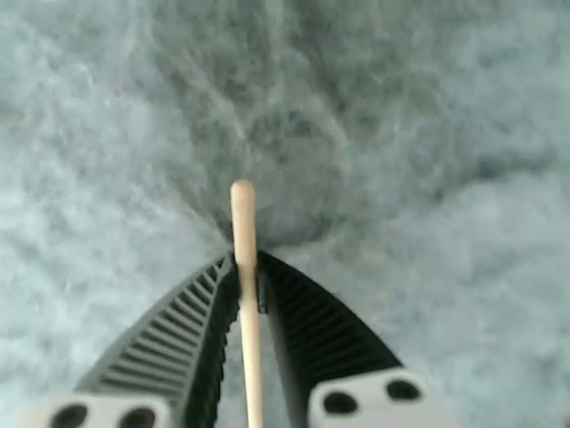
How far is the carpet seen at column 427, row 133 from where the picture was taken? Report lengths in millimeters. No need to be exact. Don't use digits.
One hundred five millimetres
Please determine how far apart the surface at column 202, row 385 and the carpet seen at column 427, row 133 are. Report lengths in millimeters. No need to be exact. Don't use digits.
Eighty-one millimetres
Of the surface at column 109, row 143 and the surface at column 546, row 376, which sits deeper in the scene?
The surface at column 546, row 376
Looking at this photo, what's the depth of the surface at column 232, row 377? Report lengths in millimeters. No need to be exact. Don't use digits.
One hundred sixty-five millimetres
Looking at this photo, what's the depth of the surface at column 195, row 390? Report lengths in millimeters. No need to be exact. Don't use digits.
Seventy-nine millimetres
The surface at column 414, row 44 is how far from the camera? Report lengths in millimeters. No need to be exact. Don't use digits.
Ninety-four millimetres
